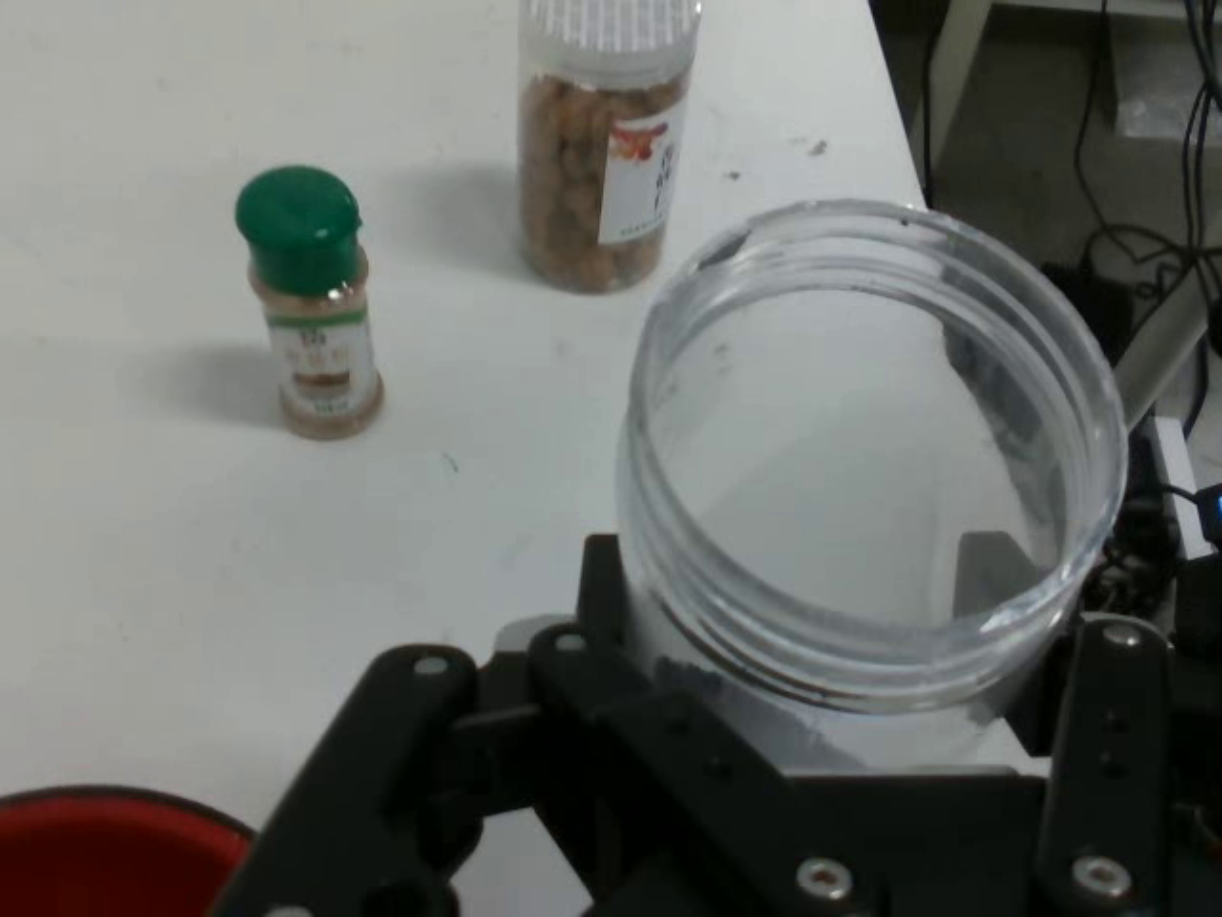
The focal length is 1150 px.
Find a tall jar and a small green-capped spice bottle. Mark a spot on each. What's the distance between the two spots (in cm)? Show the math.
Tall jar: pixel (604, 65), depth ≈ 39.0 cm
Small green-capped spice bottle: pixel (298, 214), depth ≈ 35.1 cm
Difference in the image plane ≈ 10.9 cm
Depth difference = 39.0 - 35.1 = 3.9 cm
Straight-line distance = √(difference in the image plane² + depth difference²) = √(10.9² + 3.9²) = 11.6 cm
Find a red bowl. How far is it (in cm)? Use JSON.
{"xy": [86, 851], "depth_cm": 29.0}
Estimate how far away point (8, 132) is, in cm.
50.6
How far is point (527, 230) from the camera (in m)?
0.472
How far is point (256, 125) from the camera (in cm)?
52.0
